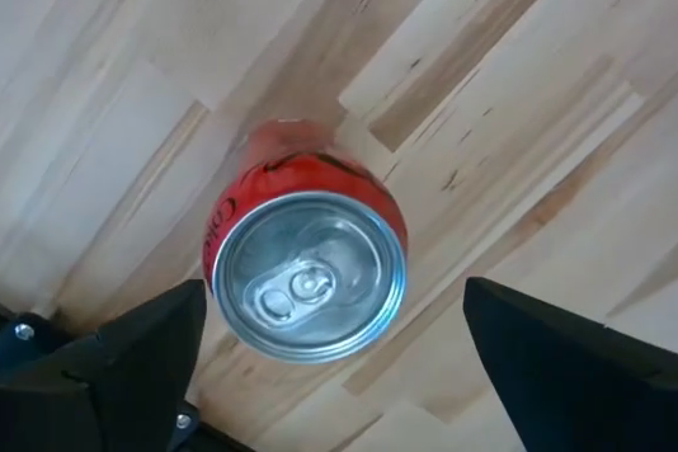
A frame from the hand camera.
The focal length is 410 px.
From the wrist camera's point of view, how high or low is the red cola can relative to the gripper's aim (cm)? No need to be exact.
up: 1 centimeter

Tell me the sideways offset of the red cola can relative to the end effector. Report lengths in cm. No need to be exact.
left: 1 centimeter

